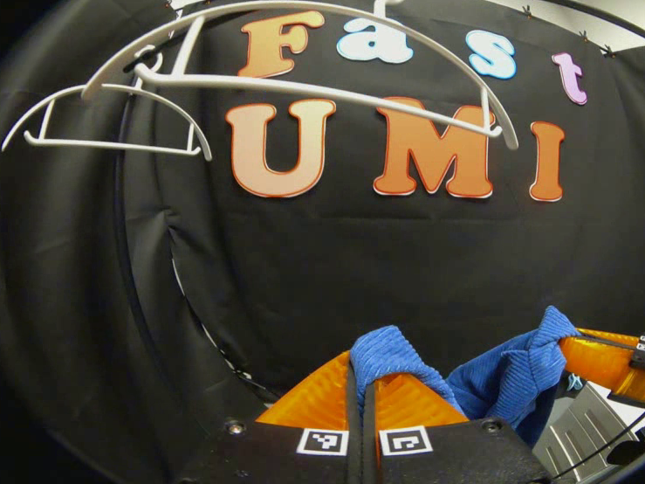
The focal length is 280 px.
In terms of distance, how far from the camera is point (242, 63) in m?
0.662

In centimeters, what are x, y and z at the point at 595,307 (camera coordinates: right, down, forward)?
(99.6, 30.9, 63.1)

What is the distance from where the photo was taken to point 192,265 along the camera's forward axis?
863 mm

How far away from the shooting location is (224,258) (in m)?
0.897

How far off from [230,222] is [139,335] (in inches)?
19.42

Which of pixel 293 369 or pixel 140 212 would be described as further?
pixel 293 369

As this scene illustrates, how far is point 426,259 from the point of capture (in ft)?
2.479

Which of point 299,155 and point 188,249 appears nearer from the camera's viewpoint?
point 299,155

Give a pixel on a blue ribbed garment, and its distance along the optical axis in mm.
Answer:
(504, 365), 161 mm

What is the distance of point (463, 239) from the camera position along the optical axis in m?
0.715

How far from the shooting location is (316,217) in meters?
0.780

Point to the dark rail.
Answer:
(600, 13)

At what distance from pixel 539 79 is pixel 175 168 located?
1.207m

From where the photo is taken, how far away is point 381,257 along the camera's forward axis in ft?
2.564

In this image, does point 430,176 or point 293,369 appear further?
point 293,369

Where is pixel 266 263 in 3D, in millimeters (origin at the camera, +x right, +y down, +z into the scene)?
(-174, 76, 851)

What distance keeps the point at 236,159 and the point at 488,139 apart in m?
0.720

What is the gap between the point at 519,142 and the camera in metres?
0.603

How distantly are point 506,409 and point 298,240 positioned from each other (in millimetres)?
721
